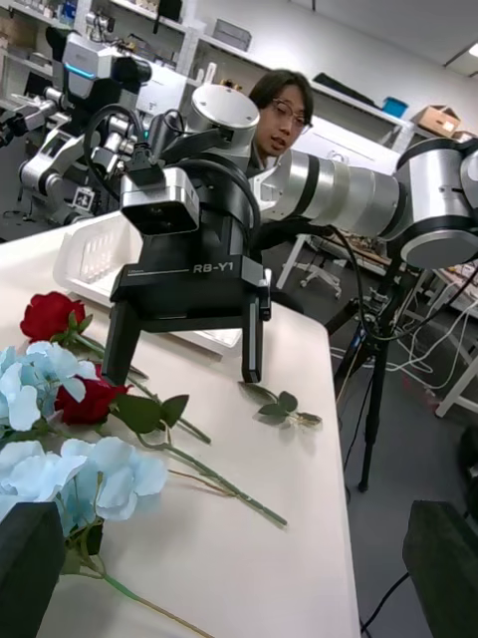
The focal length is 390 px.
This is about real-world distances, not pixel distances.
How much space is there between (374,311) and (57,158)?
172.6cm

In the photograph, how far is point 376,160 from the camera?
2469mm

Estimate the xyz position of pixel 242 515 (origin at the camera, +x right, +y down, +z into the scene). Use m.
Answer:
(0.006, 0.222, 0.439)

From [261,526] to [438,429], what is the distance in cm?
236.4

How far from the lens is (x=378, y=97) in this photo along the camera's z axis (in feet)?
14.991

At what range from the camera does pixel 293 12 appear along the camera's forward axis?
14.380 ft

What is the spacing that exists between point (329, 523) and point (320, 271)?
12.916ft

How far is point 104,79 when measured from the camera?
1.891 m

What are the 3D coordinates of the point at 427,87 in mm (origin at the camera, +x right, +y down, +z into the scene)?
(2230, -2715, 4515)

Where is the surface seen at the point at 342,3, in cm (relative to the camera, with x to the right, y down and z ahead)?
(112.6, -338.5, 413.6)

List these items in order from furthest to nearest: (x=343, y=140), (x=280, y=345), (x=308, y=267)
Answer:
(x=308, y=267) → (x=343, y=140) → (x=280, y=345)

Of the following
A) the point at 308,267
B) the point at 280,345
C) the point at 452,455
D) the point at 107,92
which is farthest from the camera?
the point at 308,267

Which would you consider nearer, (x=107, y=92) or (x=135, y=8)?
(x=107, y=92)

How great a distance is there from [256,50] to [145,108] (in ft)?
8.350

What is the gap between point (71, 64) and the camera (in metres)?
1.881

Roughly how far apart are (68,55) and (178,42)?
3.255 meters

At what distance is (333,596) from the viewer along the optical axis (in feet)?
1.294

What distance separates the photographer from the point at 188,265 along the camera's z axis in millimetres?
285

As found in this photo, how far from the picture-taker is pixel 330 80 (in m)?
4.411

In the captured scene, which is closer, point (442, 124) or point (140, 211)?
point (140, 211)

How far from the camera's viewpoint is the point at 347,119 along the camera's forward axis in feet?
14.948

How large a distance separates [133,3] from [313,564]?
5.589 metres

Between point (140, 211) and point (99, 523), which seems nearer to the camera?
point (140, 211)
